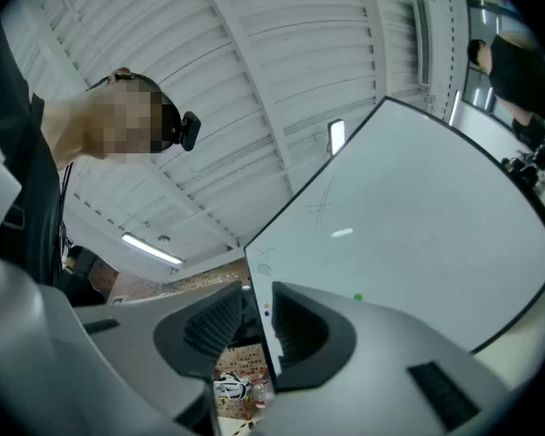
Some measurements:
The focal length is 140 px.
[request] Is pixel <375, 155> nearer the camera than pixel <242, 263>, or is it the reverse?
[reply] pixel <375, 155>
[request] Assess if pixel <292, 96> is at a larger distance from the camera than pixel <207, 252>. Return a boolean.
[reply] False
[request] I'm trying to figure out if pixel <244, 96> or pixel <210, 240> is closer to the camera. Which?
[reply] pixel <244, 96>
